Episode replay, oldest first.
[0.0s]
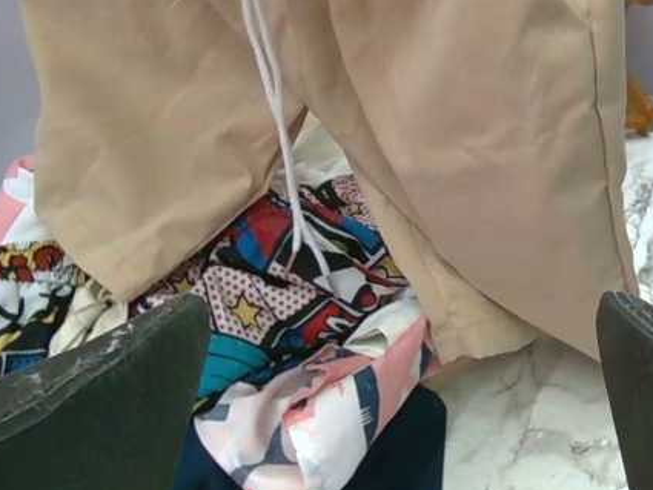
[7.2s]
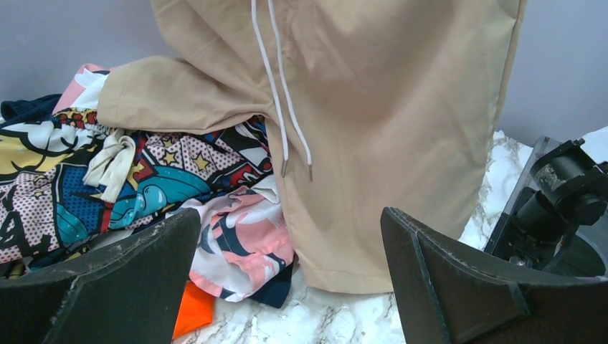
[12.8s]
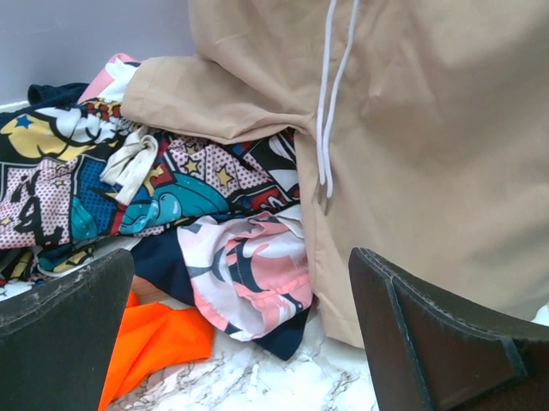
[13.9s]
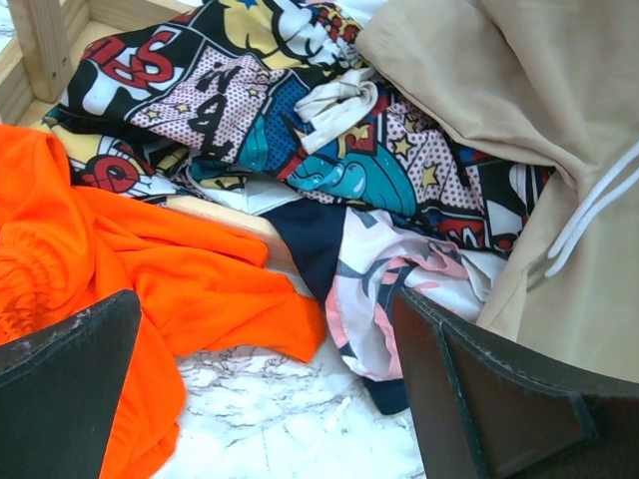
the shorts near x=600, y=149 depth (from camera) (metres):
0.295
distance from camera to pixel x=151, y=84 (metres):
0.342
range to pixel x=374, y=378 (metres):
0.325
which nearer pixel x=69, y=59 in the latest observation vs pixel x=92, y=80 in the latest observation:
pixel x=92, y=80 in the latest observation
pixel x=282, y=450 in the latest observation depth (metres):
0.320
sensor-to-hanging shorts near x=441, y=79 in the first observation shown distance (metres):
0.313
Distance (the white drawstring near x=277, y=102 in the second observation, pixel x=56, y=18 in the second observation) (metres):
0.483
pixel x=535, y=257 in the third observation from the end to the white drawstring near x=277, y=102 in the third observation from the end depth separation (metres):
0.112
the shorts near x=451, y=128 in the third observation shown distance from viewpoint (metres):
0.316
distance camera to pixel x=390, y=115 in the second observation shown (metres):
0.327
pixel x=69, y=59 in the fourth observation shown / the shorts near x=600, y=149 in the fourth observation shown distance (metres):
0.439
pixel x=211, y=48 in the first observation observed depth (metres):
0.455
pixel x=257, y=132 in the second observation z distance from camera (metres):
0.378
